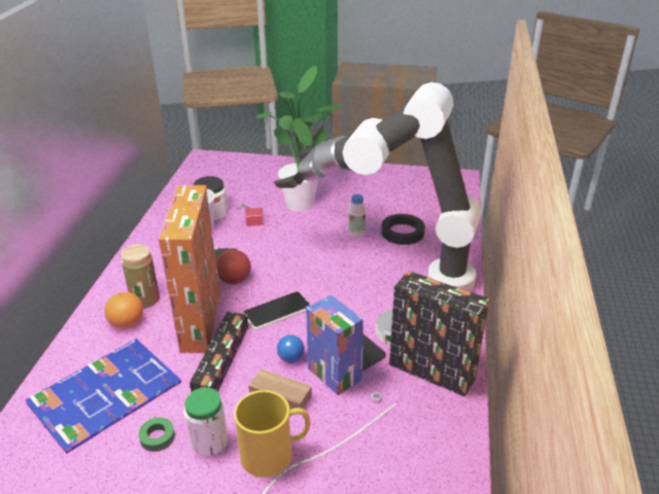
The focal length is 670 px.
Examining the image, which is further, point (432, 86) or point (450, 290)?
point (432, 86)

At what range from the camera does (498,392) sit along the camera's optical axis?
1427mm

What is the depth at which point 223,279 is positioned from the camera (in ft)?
4.95

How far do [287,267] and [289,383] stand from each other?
1.327 feet

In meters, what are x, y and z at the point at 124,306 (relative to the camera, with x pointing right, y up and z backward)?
(-0.423, -0.122, -1.376)

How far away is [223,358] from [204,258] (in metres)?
0.20

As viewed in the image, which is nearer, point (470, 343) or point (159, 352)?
point (470, 343)

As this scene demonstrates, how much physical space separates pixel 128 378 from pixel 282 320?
336 mm

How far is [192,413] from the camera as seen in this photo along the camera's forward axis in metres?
1.09

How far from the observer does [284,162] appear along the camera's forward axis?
2.03 meters

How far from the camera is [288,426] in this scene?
43.05 inches

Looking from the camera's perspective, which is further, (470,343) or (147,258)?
(147,258)

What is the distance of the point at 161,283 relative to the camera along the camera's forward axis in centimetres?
154.4

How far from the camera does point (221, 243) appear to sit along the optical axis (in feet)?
5.50

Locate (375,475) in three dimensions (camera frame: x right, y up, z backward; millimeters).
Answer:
(77, -383, -1117)

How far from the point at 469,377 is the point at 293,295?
445mm

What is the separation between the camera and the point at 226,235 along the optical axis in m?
1.71
